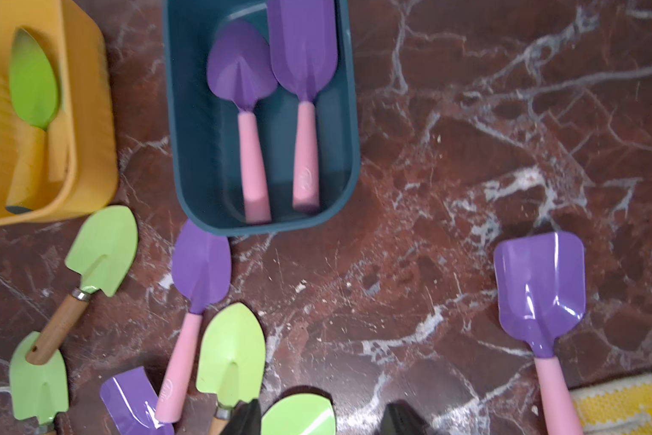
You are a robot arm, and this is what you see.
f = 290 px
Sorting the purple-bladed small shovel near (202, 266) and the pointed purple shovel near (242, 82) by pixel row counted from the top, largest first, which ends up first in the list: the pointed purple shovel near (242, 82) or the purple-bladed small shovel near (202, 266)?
the purple-bladed small shovel
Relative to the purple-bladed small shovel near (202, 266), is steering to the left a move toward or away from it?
toward
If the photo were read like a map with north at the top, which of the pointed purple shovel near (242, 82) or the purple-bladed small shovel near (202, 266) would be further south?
the purple-bladed small shovel
